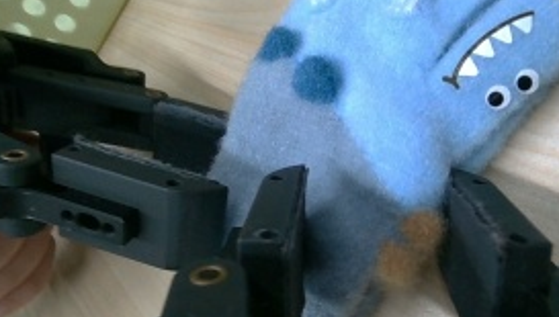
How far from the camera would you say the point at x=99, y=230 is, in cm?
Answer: 11.0 centimeters
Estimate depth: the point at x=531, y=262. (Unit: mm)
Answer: 61 millimeters
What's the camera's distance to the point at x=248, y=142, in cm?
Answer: 12.4 centimeters
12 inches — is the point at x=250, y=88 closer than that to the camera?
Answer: Yes
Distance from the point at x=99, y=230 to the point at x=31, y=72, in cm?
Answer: 7.5 centimeters
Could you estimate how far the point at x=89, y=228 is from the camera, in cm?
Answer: 11.0 centimeters
